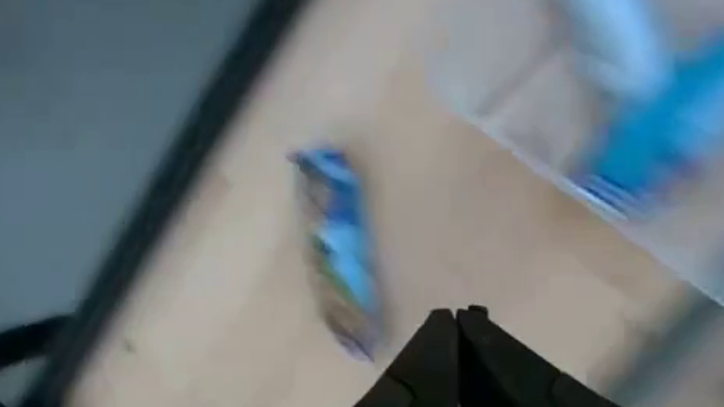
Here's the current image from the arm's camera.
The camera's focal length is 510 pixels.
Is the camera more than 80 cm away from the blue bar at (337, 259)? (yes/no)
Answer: no
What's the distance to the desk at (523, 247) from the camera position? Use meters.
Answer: approximately 0.283 m
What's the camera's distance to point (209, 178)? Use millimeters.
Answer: approximately 327 mm
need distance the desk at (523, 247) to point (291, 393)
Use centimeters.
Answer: approximately 18.0 cm
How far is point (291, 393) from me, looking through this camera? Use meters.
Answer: approximately 0.333 m
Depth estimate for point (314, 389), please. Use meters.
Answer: approximately 0.329 m
